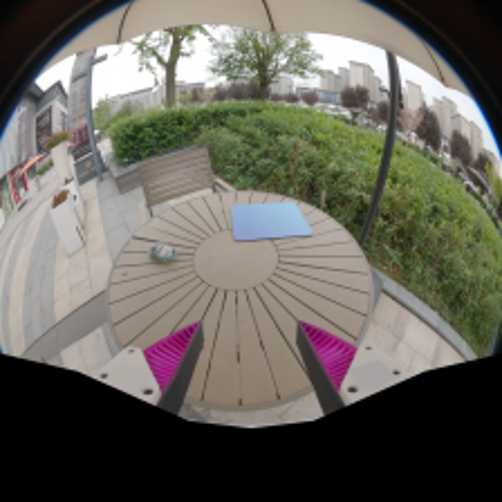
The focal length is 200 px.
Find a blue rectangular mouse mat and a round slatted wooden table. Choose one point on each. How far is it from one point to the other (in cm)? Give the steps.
Blue rectangular mouse mat: at (272, 222), depth: about 67.5 cm
Round slatted wooden table: at (236, 303), depth: about 45.4 cm
Offset across the image: about 24.7 cm
Depth offset = 67.5 - 45.4 = 22.1 cm
Total distance = sqrt(offset across the image^2 + depth offset^2) = sqrt(24.7^2 + 22.1^2) = 33.1 cm
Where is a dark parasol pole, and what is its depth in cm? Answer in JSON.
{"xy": [386, 157], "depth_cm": 67.9}
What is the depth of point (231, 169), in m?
2.475
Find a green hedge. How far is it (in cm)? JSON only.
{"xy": [359, 169], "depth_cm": 143.1}
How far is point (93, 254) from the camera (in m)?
1.618
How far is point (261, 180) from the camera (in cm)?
239.2
